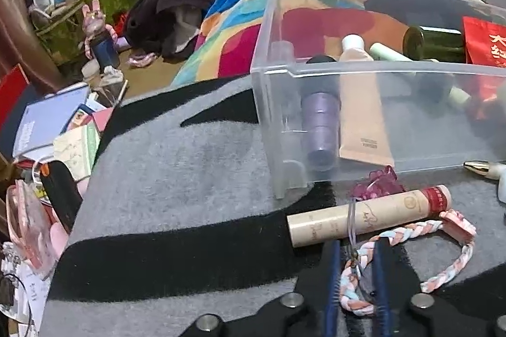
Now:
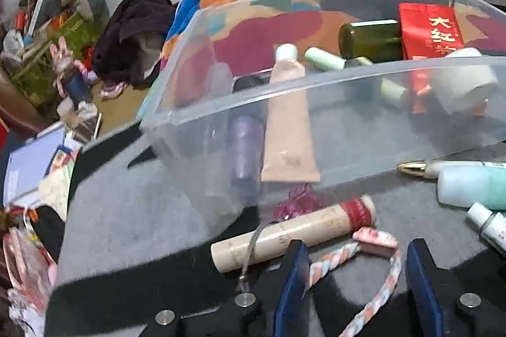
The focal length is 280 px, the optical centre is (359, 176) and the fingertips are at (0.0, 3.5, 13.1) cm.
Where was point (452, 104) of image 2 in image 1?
out of view
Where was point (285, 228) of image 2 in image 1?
[370, 206]
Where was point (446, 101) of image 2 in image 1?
out of view
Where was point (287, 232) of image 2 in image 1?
[372, 210]
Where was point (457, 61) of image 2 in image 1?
out of view
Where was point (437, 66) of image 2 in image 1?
out of view
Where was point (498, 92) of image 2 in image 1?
out of view
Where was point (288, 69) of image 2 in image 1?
[358, 58]
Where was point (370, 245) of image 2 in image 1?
[455, 227]
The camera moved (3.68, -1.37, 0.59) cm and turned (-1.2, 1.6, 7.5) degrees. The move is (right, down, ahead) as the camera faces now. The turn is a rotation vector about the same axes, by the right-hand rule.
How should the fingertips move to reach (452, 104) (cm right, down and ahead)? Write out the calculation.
Same point in image 1: out of view, so can't triangulate
Depth ≈ 13.8 cm
Right of the camera ≈ 4.9 cm
Down from the camera ≈ -3.8 cm
From the fingertips = (right, down, depth) - fingertips = (4.9, -3.8, 13.8) - (0.0, 3.5, 13.1) = (4.9, -7.3, 0.7) cm
Would closing now pinch that exact spot? no
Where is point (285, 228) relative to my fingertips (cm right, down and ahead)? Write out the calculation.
Same point in image 1: (370, 206)
Lens distortion: small
With the camera's turn undone = (370, 206) rotated by (1.2, -1.6, -7.5) degrees = (366, 199)
Parallax in x = 366 - 285 = 81 px
Pixels from centre = 366 - 359 = 7 px
Depth = (focal length × move right - pixels from centre × move ahead) / parallax = (280 × 3.68 - 7 × 0.59) / 81 = (1030.4 - 4.13) / 81 = 1026.27 / 81 = 12.7 cm
Right of the camera = (x - centre x) × depth / focal length = (285 - 359) × 12.7 / 280 = -3.4 cm
Down from the camera = (y - centre y) × depth / focal length = (228 - 176) × 12.7 / 280 = 2.4 cm
From the fingertips = (right, down, depth) - fingertips = (-3.4, 2.4, 12.7) - (0.0, 3.5, 13.1) = (-3.4, -1.1, -0.4) cm
Would closing now pinch that exact spot? maybe
